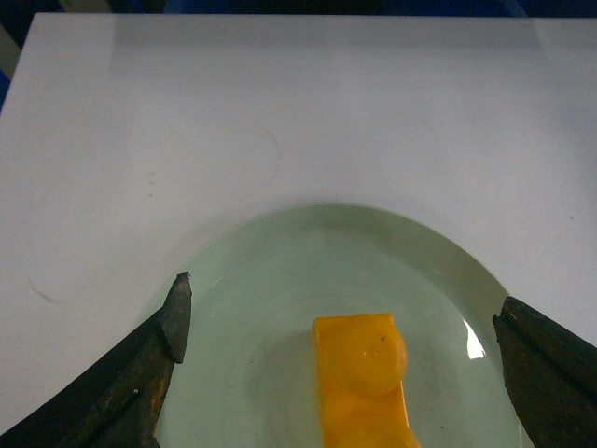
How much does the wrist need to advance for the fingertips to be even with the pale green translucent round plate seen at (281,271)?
Close to 0.077 m.
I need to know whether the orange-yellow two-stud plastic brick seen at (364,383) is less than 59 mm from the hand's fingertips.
yes
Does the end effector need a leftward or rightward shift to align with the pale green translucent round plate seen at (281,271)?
I'd say left.
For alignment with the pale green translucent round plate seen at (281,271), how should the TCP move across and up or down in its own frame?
Shift 0.021 m left and 0.042 m down.
